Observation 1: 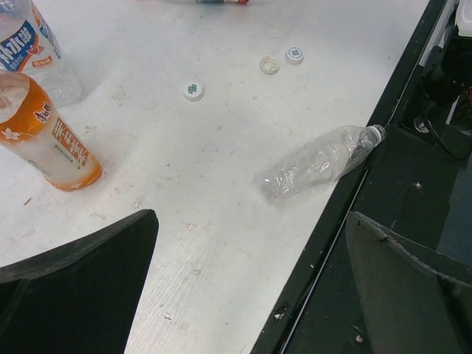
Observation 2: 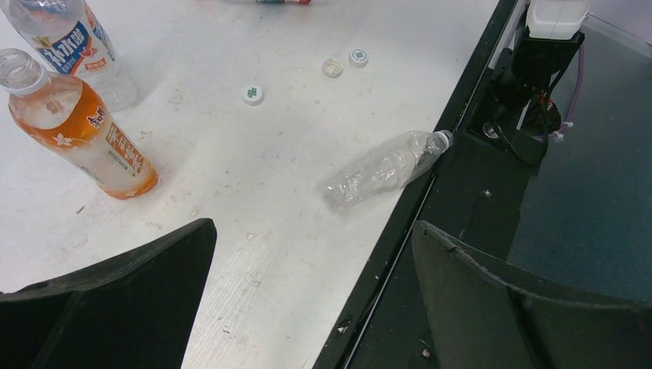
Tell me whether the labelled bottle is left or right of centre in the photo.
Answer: Left.
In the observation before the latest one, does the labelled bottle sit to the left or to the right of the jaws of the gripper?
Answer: Left.
